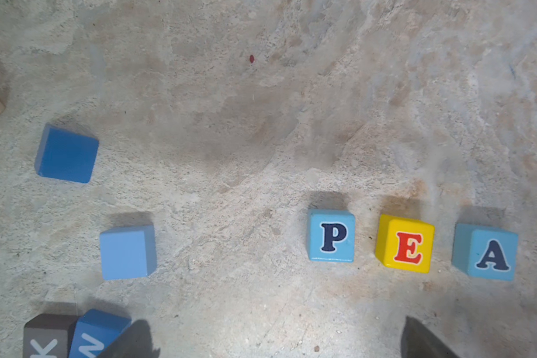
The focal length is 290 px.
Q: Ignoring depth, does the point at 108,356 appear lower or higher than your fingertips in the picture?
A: lower
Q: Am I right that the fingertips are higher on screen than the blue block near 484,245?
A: no
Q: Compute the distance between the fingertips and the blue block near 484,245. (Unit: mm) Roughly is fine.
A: 153 millimeters
